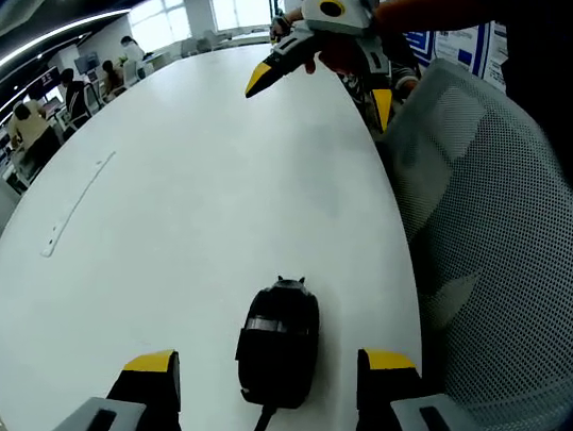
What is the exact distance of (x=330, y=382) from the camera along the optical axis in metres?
0.149

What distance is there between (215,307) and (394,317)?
0.176 m

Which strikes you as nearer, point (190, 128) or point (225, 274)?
point (225, 274)

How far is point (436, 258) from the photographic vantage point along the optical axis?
0.209 m

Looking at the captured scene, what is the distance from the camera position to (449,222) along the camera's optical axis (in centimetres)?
20.2

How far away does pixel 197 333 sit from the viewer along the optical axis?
183 millimetres

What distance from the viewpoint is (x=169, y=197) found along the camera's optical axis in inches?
12.11

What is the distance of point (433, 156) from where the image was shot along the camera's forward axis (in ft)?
0.797

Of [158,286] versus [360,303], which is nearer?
[360,303]

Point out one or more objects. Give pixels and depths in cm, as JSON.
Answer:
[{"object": "tape measure", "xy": [279, 342], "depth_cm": 10.5}]

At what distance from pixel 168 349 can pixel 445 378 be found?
0.283 m

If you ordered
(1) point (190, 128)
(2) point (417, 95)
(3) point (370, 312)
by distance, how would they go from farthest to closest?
1. (1) point (190, 128)
2. (2) point (417, 95)
3. (3) point (370, 312)

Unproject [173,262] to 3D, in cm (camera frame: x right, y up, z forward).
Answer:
(-13.1, -5.2, 23.5)

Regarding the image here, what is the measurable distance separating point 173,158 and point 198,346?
1.103 ft

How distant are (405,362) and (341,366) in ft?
0.357

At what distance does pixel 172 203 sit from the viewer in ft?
0.977

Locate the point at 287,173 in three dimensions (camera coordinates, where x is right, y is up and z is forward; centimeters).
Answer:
(0.2, 5.8, 31.1)

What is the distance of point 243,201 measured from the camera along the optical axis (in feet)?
0.934
